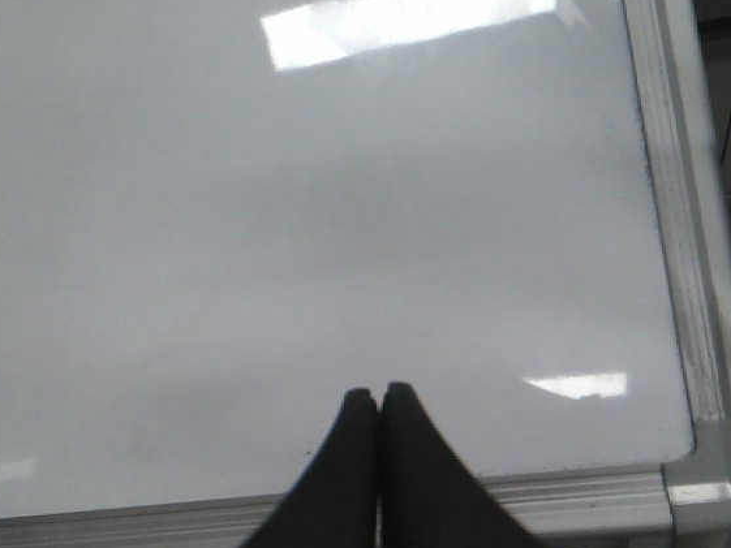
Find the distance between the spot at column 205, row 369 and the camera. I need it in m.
0.21 metres
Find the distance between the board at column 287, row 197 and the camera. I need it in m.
0.22 metres
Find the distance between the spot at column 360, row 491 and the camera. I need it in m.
0.08 metres
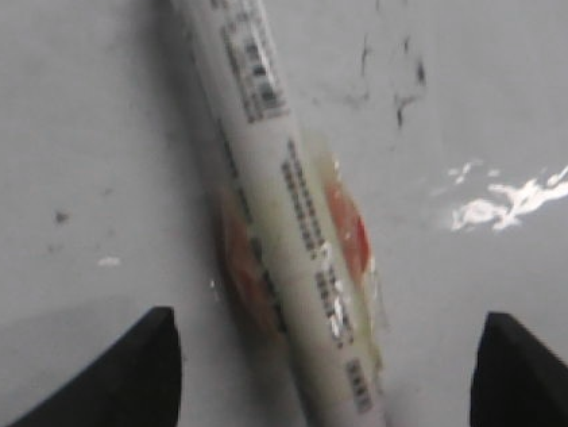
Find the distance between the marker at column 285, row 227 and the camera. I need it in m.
0.13 metres
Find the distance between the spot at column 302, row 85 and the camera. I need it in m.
0.15 metres
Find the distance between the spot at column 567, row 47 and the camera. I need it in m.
0.18 metres
